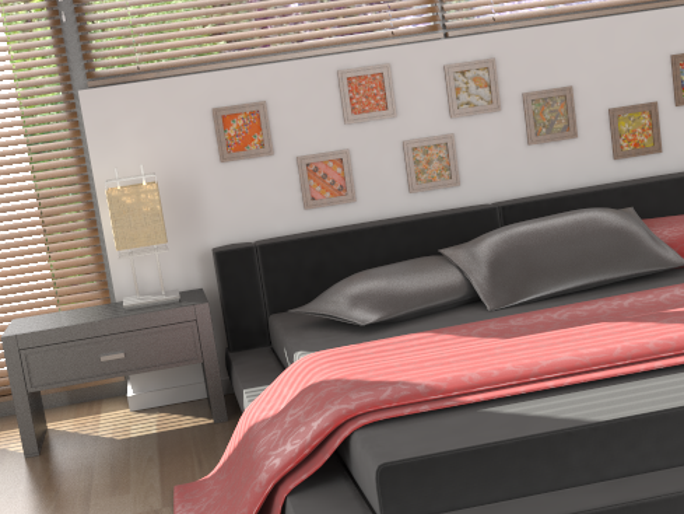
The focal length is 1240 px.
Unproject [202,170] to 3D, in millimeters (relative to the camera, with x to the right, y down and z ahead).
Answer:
(-519, -320, 4640)

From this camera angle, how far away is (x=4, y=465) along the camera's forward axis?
4.14 m

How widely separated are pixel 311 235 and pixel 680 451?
2189 mm

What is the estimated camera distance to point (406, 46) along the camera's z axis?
186 inches

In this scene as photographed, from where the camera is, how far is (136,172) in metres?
4.60

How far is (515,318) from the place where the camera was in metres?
3.58

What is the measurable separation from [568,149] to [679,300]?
1425 millimetres

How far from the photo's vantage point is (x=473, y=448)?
251 centimetres

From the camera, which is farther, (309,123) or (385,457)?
(309,123)

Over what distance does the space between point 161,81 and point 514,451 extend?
2524 mm

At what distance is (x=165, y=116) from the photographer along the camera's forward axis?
4599 mm

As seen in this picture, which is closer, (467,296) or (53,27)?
(467,296)

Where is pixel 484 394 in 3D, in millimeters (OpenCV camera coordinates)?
(328, 315, 2831)

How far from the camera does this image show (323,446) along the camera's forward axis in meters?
2.82

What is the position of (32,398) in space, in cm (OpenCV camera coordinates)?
(-108, 49, 431)

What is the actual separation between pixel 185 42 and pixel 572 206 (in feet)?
5.31

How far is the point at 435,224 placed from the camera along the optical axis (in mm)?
4610

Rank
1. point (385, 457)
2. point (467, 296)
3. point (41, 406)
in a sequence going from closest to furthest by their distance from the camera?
point (385, 457) → point (467, 296) → point (41, 406)

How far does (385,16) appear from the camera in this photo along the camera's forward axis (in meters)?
4.97

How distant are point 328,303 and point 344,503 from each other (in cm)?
149

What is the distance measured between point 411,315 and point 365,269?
0.63 meters

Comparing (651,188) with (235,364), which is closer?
(235,364)

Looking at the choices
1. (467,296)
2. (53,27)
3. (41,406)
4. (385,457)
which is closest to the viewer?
(385,457)
